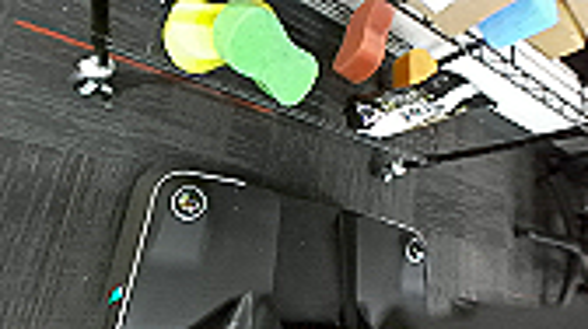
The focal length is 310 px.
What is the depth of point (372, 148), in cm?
112.7
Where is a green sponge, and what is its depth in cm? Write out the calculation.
Location: (257, 50)
Endpoints: (245, 71), (285, 31)
Span in the image = √((285 - 245)² + (71 - 31)²) = 57 px
Physical span ≈ 10.0 cm
Distance = focal length × physical span / span in the image = 310 × 10.0 / 57 = 54.4 cm
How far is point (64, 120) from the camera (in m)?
0.678
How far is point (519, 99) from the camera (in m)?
1.282
